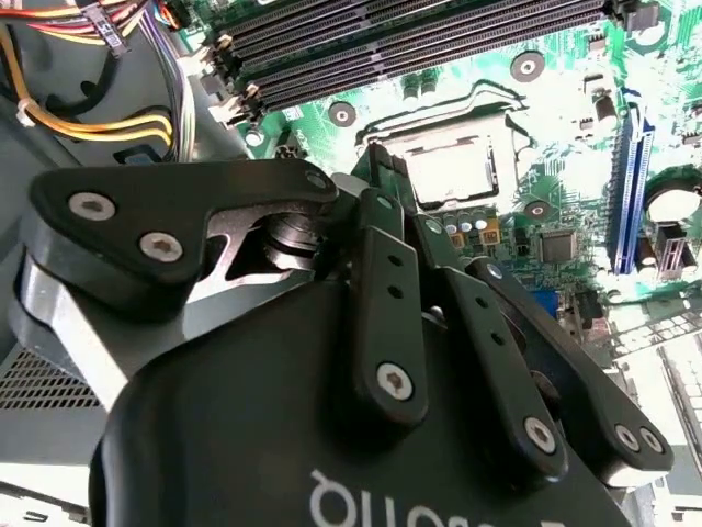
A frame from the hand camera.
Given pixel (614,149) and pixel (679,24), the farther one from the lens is pixel (614,149).
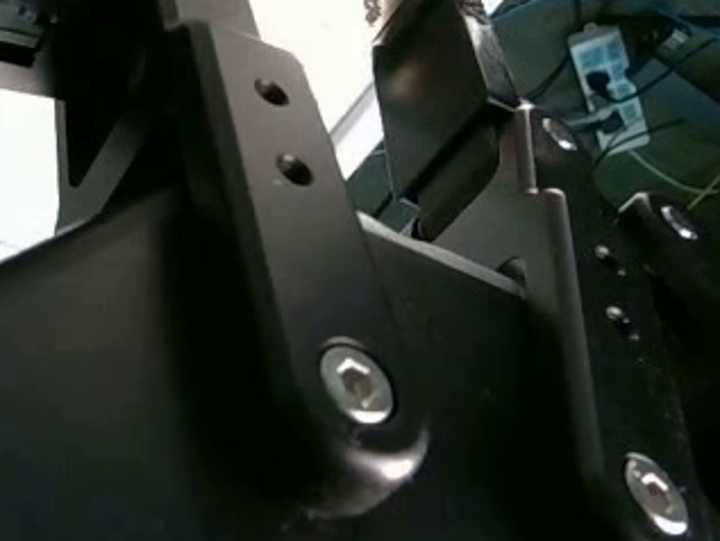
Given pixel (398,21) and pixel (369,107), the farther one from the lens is pixel (369,107).
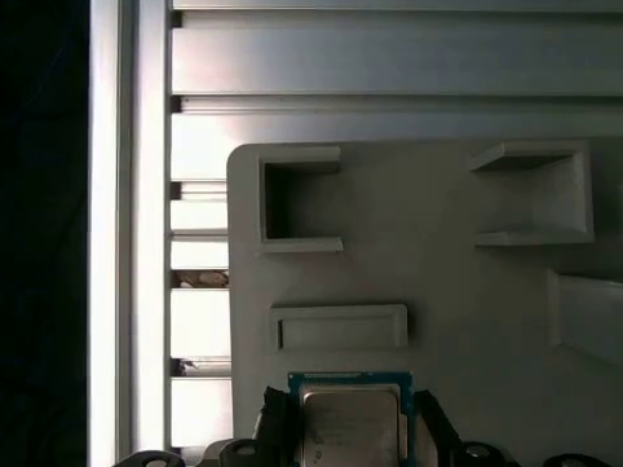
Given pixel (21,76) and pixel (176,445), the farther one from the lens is pixel (21,76).
